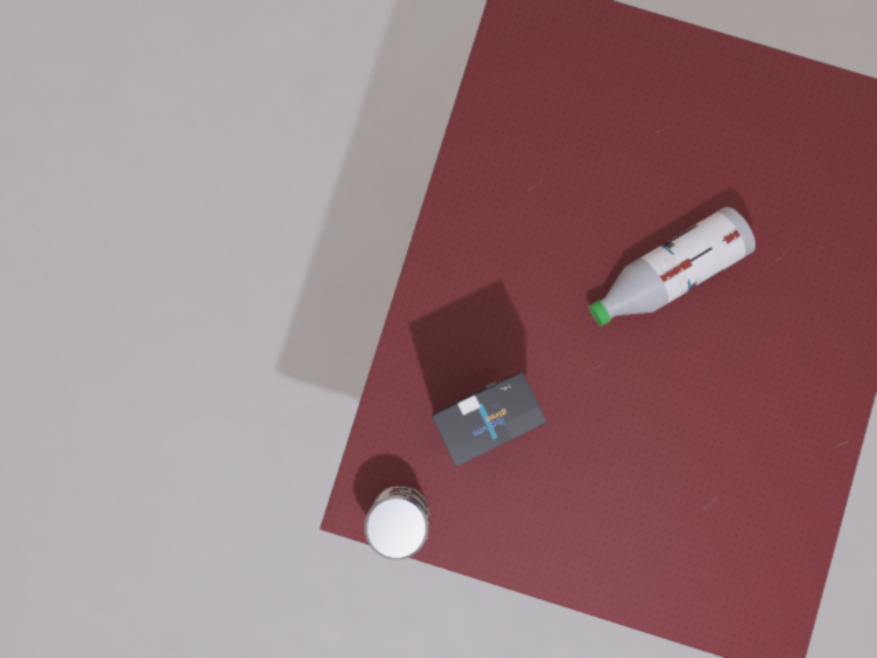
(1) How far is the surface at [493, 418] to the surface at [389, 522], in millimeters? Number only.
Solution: 195
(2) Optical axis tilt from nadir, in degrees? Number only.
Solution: 5
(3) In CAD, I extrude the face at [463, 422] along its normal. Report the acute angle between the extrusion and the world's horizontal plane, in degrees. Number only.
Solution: 90
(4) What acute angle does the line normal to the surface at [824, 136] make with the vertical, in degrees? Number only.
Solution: 0
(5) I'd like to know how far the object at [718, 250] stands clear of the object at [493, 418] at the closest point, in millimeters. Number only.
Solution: 134
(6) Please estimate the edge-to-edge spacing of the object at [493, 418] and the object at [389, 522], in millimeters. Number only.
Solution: 66
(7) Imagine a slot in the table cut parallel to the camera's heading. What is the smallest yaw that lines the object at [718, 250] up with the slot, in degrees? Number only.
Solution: 61
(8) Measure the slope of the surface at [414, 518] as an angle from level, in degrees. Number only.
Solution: 2
